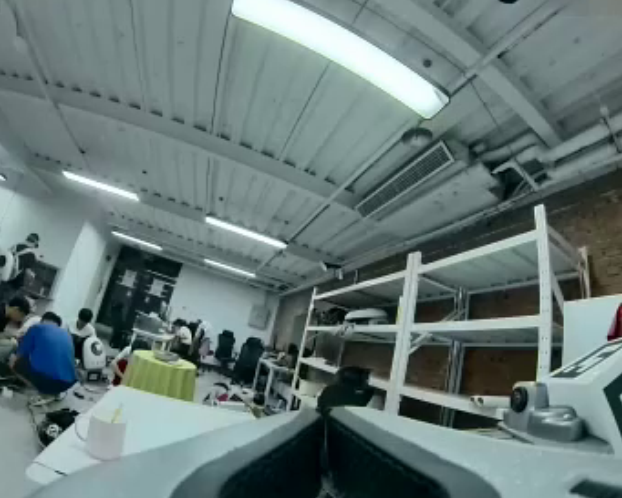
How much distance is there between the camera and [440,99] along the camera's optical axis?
4.545ft

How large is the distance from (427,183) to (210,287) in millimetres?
4820

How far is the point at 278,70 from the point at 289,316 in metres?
4.584

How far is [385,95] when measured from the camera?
189.2cm

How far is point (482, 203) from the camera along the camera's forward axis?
7.131ft

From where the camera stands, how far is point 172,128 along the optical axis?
8.463 feet

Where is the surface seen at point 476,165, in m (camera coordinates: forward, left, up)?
(1.869, -1.243, 0.655)

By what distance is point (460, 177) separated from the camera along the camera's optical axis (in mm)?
1987

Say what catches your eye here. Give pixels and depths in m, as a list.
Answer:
- cup (104, 429): 0.436 m

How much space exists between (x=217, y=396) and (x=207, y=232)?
10.794ft

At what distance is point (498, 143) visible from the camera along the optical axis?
6.328 feet

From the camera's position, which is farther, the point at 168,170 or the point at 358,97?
the point at 168,170

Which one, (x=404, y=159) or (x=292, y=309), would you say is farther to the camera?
(x=292, y=309)

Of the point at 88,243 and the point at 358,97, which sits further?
the point at 88,243

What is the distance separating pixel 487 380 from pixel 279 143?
9.154 ft

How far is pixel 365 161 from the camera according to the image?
2.630 m

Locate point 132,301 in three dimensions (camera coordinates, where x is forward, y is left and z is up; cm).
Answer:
(505.0, 368.0, -102.9)

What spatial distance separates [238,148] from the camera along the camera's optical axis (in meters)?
2.774
